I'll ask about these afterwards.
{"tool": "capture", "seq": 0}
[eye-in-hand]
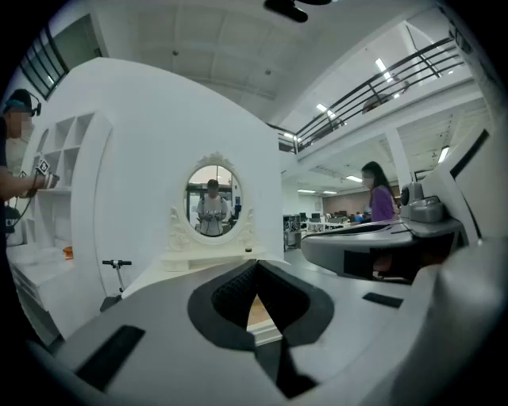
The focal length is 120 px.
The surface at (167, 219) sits 0.72 metres from the camera.
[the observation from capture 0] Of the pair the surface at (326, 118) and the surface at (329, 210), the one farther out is the surface at (329, 210).
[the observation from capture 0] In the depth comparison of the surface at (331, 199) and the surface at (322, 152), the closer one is the surface at (322, 152).
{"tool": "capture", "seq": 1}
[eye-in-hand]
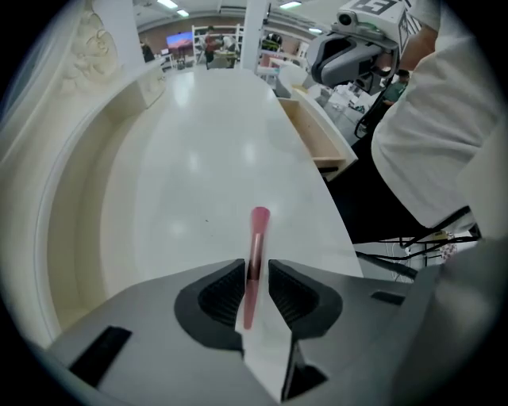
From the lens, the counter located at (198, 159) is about 0.15 metres away.
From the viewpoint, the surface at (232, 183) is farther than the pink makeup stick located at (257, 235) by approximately 0.02 metres.
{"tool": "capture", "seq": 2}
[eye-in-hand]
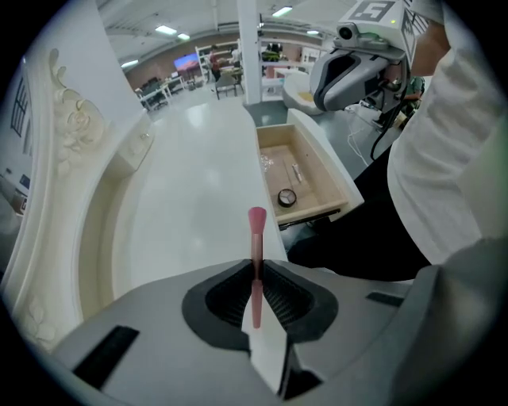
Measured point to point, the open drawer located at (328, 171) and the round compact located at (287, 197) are 0.12 metres apart.
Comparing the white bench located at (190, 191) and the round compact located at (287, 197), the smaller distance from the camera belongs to the white bench.
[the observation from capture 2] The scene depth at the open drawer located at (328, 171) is 0.26 metres.
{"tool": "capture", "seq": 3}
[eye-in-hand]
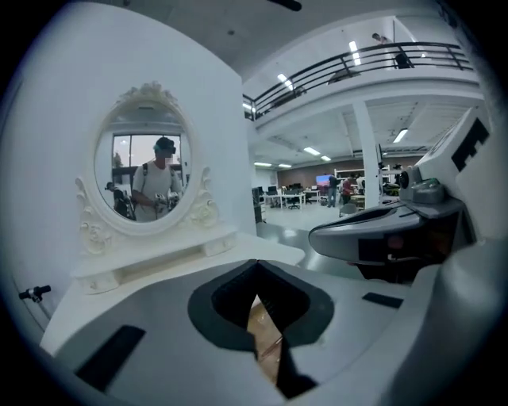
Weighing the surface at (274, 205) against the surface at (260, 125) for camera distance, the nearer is the surface at (260, 125).
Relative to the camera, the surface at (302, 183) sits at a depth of 5.24 metres.
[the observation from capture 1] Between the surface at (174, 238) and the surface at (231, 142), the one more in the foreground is the surface at (174, 238).
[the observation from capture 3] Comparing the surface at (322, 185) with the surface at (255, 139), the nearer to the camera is the surface at (255, 139).
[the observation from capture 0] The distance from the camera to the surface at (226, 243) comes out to 0.86 metres.
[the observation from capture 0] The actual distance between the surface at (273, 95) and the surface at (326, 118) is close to 2.13 metres.
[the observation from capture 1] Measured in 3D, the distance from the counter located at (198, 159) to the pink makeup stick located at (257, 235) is 0.12 metres.
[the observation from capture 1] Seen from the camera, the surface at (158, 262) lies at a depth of 0.10 metres.
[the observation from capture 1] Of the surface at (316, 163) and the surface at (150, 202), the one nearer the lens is the surface at (150, 202).
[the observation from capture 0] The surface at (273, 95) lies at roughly 3.37 metres from the camera.
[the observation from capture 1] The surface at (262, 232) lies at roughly 0.12 metres from the camera.
